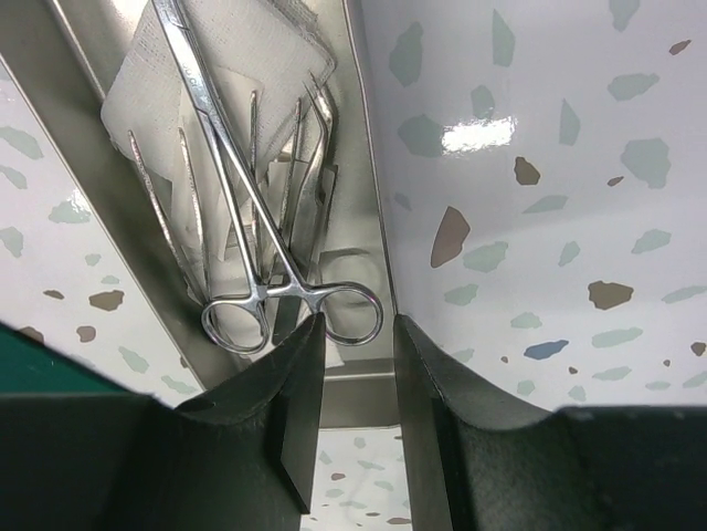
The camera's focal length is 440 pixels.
depth from camera for point (155,40)
(A) 12.5 cm
(B) 17.8 cm
(A)

So is point (169,364) further from the camera than 10 cm, would you say?
(A) Yes
(B) No
(A)

how far is point (155,174) from point (169,364) in real life
(A) 5.7 cm
(B) 11.2 cm
(B)

Please tell me the depth of point (129,332) as seen from the camera.
(A) 10.6 cm
(B) 20.8 cm
(C) 40.6 cm
(D) 5.4 cm
(B)

Is the gap between the camera and point (347,375) smaller than 50 cm?
(A) Yes
(B) No
(A)

Camera-to-point (266,274) range?
(A) 17.2 cm
(B) 9.4 cm
(A)

Distance from camera: which is greater, point (155,174) or point (589,304)?
(A) point (155,174)
(B) point (589,304)
(B)

Measure point (129,332) to point (266,274), straight line.
(A) 17.8 cm
(B) 12.4 cm
(C) 6.1 cm
(D) 8.7 cm
(D)

